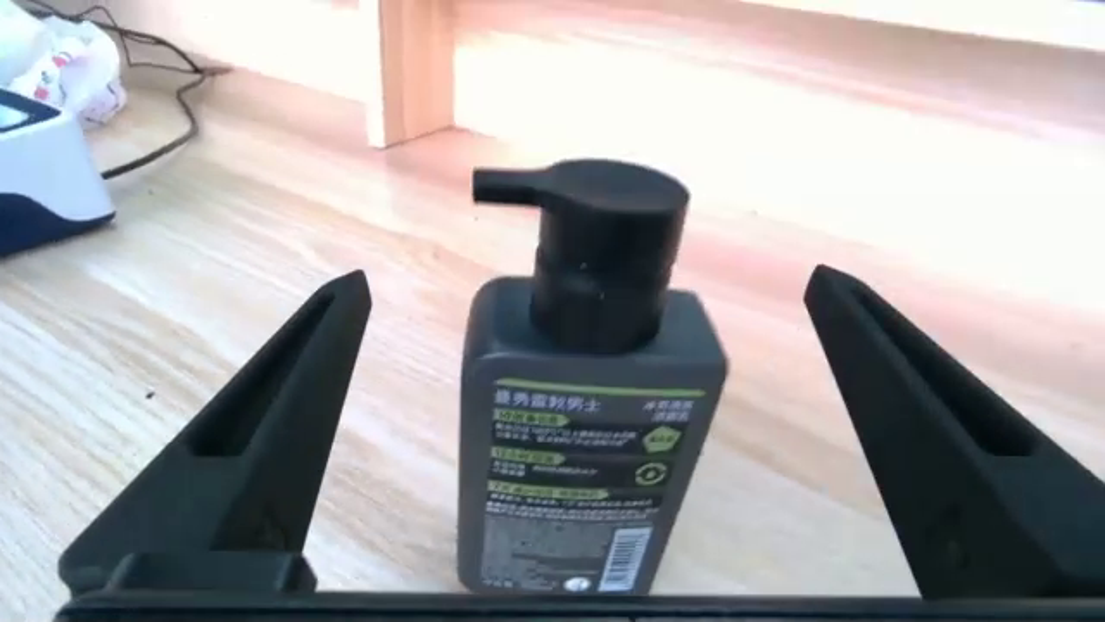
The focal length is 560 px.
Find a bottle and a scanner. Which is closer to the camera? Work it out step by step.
Bottle: pixel (593, 374), depth ≈ 12.2 cm
Scanner: pixel (56, 201), depth ≈ 32.2 cm
Comparison: 12.2 < 32.2
Closer: bottle
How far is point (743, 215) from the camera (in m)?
0.467
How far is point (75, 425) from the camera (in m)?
0.227
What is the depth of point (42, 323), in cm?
27.4
